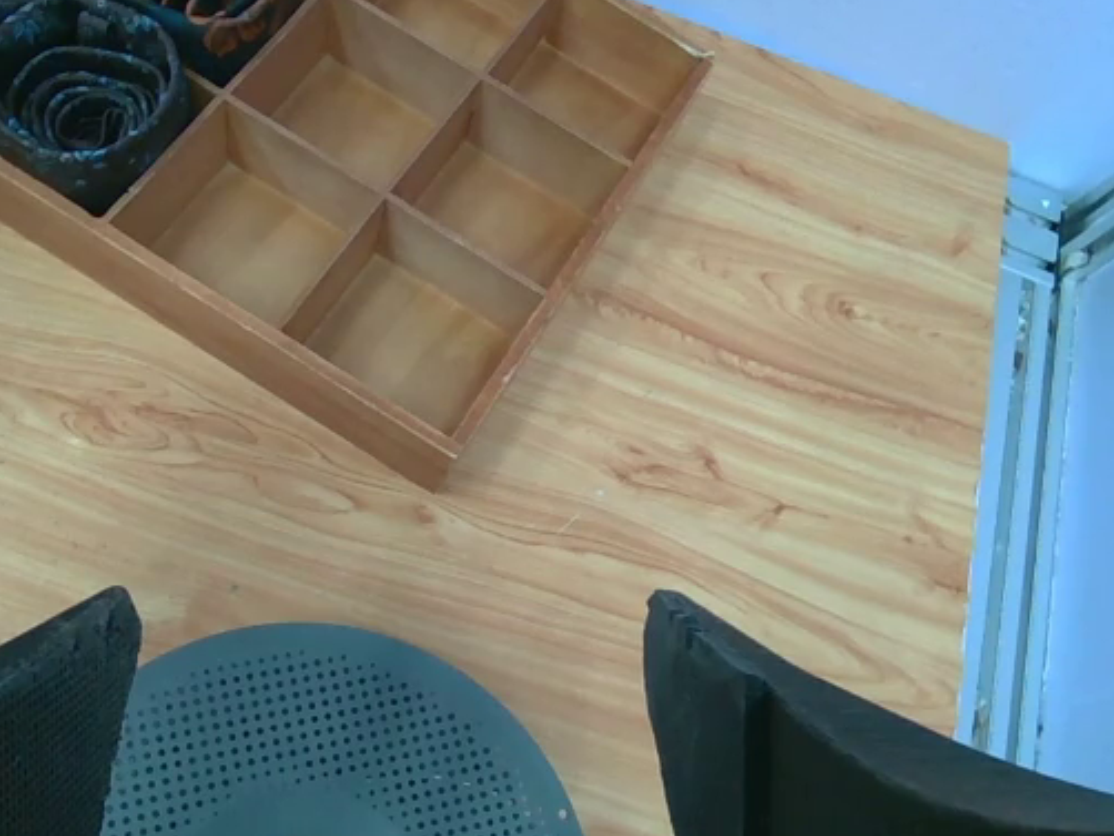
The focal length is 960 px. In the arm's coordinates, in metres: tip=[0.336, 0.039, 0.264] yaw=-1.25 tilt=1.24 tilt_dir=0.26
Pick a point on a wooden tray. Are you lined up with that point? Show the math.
Wooden tray: pixel (358, 231)
Spot straight below the gripper: (317, 742)
Gap right in the picture ≈ 0.010 m
Gap up in the picture ≈ 0.220 m
Picture right, in the arm's axes = (cos(yaw), sin(yaw)) = (cos(-1.25), sin(-1.25)) = (0.315, -0.949)
Picture up, in the arm's axes = (-sin(yaw), cos(yaw)) = (0.949, 0.315)
Move = gap right * picture right + gap up * picture up = 0.010 * (0.315, -0.949) + 0.220 * (0.949, 0.315) = (0.212, 0.060) m
Target = tip + move = (0.336, 0.039) + (0.212, 0.060) = (0.548, 0.099) m
Distance to move = sqrt(0.212^2 + 0.060^2) = 0.220 m
Lined up (within 0.02 m)? 0.220 >= 0.02, so no
